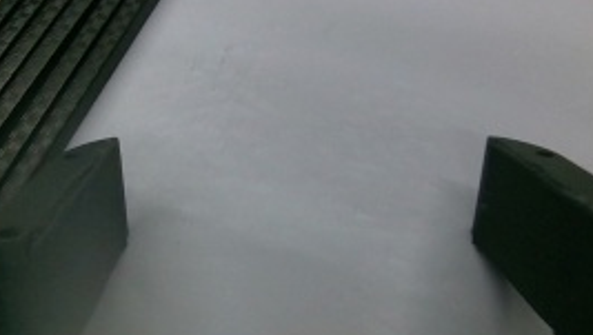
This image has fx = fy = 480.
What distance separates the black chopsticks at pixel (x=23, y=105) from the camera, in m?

About 0.107m from the camera.

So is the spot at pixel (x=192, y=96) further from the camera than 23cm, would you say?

no

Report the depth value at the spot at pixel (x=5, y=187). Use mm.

Roughly 100mm from the viewpoint.

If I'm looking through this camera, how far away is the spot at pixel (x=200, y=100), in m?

0.116m or so.

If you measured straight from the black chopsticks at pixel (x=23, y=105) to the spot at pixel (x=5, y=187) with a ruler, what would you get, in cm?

That's roughly 2.0cm.

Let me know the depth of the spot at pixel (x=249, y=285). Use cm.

The spot at pixel (x=249, y=285) sits about 9.9cm away.

